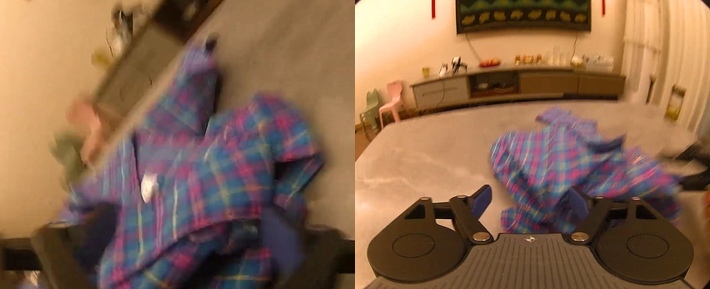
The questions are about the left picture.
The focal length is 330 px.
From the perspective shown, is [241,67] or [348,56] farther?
[241,67]

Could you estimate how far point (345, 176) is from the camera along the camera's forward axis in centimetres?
16.8

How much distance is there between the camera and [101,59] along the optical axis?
85.90 inches

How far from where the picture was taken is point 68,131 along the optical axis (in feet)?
8.67

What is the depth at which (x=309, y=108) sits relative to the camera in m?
0.23

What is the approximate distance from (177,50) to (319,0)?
1.55 meters

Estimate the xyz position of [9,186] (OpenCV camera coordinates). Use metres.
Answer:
(-1.798, 0.449, 3.190)

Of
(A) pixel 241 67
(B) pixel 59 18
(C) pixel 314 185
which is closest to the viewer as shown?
(C) pixel 314 185

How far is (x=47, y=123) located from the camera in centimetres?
257.4

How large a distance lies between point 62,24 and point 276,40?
6.532 feet

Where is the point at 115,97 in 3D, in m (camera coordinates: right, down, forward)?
(-0.392, -0.292, 2.048)

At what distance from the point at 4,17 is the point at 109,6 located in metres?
0.76

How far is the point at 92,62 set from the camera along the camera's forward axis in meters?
2.20

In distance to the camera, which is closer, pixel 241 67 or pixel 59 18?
pixel 241 67

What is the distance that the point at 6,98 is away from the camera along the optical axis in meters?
2.39

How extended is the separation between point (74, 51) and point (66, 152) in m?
0.92

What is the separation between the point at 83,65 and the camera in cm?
220.4

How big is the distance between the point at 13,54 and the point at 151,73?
108.0 cm

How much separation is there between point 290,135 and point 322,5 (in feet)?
0.52

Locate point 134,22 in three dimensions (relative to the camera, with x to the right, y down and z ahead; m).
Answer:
(-0.249, -0.696, 1.807)

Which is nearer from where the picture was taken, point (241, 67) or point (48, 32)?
point (241, 67)

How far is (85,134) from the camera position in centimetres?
264.5

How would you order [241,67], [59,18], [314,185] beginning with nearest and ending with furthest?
[314,185]
[241,67]
[59,18]
